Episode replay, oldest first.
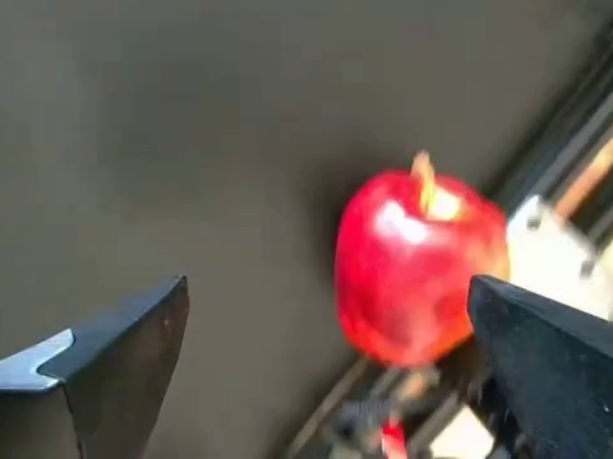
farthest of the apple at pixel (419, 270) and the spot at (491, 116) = the spot at (491, 116)
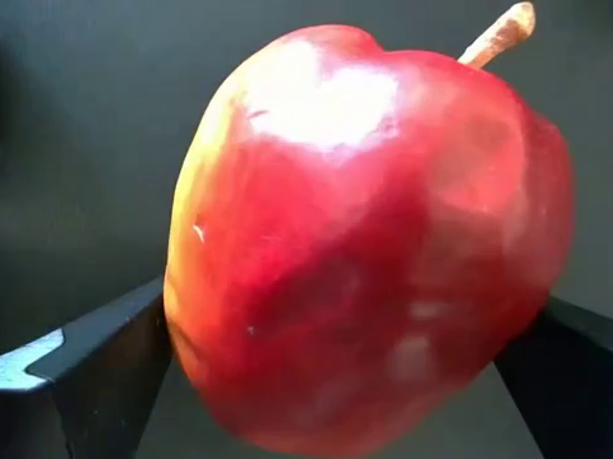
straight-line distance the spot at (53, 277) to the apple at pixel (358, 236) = 10 centimeters
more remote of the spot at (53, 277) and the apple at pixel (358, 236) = the spot at (53, 277)
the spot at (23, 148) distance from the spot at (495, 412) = 18 centimeters
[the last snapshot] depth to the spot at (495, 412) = 15 centimeters
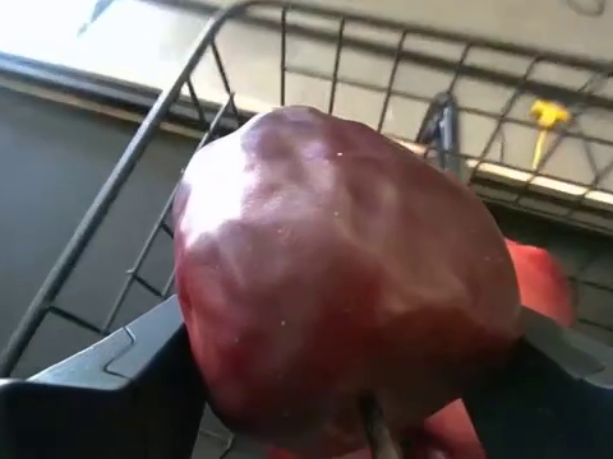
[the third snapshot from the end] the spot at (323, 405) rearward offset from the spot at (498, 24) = 9 centimeters
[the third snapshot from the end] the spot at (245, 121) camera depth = 19 centimeters
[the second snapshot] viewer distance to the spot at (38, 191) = 12 centimeters
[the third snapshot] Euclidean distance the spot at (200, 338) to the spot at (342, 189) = 3 centimeters
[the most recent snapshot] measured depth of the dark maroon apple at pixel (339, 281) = 6 centimeters
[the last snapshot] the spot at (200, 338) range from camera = 7 centimeters
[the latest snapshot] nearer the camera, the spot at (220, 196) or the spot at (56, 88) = the spot at (220, 196)
